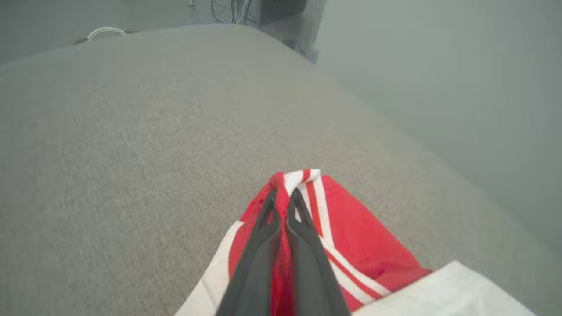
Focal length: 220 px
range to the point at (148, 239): 15 centimeters
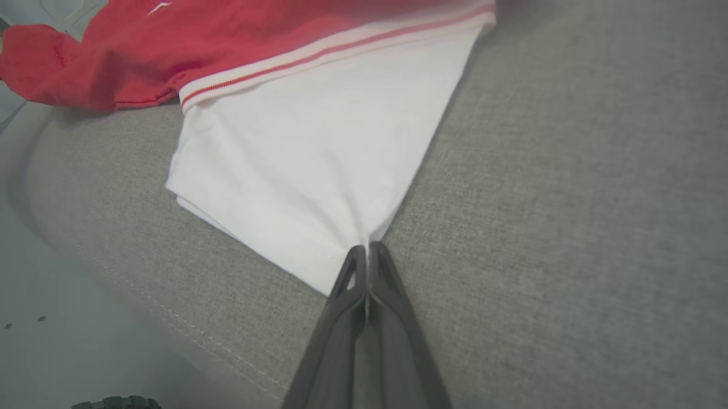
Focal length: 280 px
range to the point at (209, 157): 14 centimeters
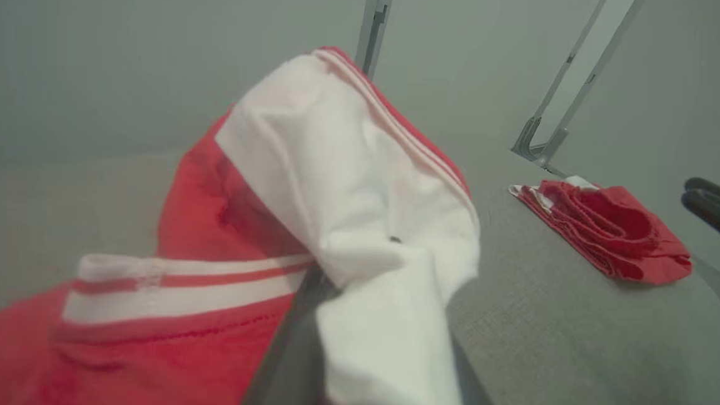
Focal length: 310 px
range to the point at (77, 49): 42 centimeters
